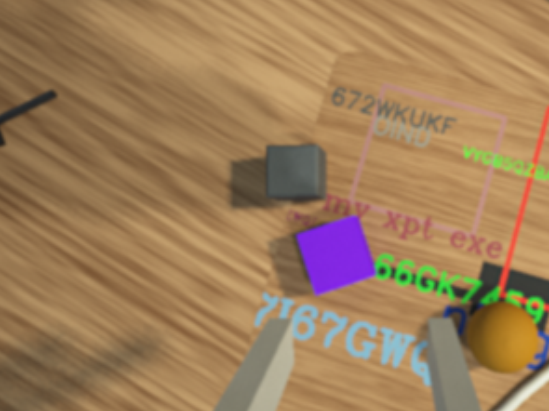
Q: What's the distance from my viewpoint to the ball @ (503, 337)?
[A] 24 centimetres
[B] 15 centimetres
A: A
Q: Camera-to-point at (291, 54) range?
[A] 32 centimetres
[B] 145 centimetres
[C] 309 centimetres
[D] 68 centimetres
A: A
Q: Looking at this photo, what's the depth of the hex key @ (13, 114)?
[A] 36 centimetres
[B] 59 centimetres
A: A
